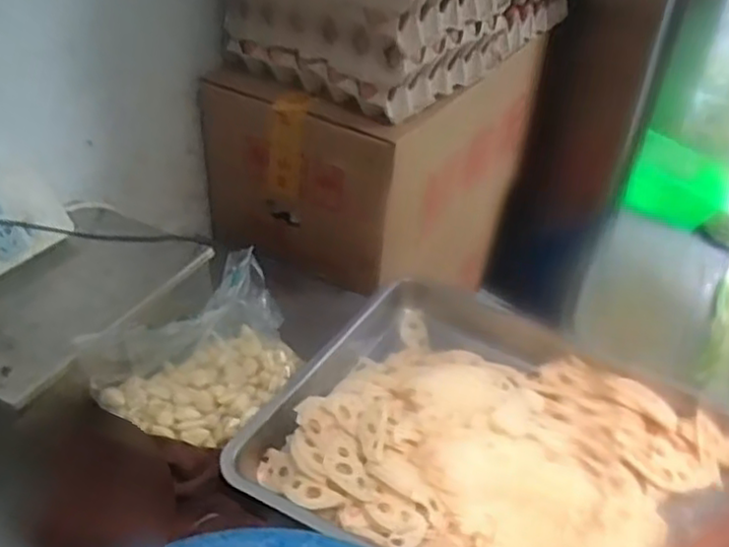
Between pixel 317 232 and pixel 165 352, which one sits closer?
pixel 165 352

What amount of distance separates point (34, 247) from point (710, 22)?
7.780 ft

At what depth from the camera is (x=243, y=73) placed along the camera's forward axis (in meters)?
1.011

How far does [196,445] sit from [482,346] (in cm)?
46.0

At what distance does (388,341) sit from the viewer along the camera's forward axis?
0.910 m

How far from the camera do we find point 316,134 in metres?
0.910

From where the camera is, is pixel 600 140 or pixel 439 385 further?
pixel 600 140

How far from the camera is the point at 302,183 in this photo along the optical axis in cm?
97.1

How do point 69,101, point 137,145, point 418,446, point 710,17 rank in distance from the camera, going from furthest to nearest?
point 710,17 → point 137,145 → point 69,101 → point 418,446

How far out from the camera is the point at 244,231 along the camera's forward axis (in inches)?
42.02

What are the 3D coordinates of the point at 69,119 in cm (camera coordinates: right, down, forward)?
(-34.0, -17.6, 83.6)

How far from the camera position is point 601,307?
4.363 ft

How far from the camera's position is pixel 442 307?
0.980 meters

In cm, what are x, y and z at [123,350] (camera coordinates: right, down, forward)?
(-23.6, 7.7, 69.5)

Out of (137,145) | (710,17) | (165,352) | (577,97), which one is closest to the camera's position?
(165,352)

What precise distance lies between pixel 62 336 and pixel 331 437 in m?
0.280

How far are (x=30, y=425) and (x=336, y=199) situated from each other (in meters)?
0.471

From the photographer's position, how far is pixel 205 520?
678mm

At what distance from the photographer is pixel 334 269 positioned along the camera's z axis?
104.3 centimetres

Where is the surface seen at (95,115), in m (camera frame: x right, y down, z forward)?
(-0.320, -0.187, 0.861)

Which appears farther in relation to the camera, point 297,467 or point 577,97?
point 577,97

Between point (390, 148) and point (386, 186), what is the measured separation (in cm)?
6.0

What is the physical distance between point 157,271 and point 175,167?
0.292m
